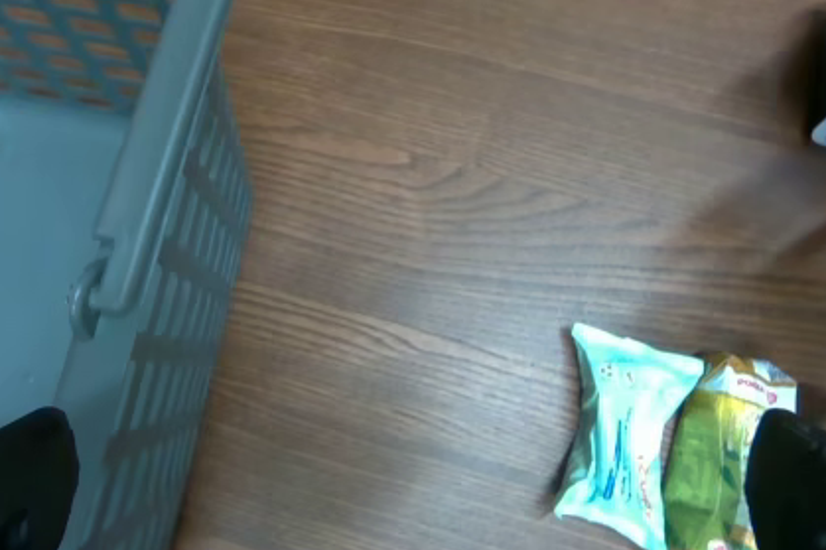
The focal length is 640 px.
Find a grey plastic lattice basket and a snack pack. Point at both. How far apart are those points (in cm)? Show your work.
Grey plastic lattice basket: at (10, 184), depth: about 45.5 cm
Snack pack: at (641, 377), depth: about 41.5 cm
Offset in the image plane: about 45.5 cm
Depth offset = 45.5 - 41.5 = 4.0 cm
Straight-line distance = sqrt(offset in the image plane^2 + depth offset^2) = sqrt(45.5^2 + 4.0^2) = 45.7 cm
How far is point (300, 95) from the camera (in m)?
0.49
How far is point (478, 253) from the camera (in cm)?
45.9
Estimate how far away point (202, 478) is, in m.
0.42
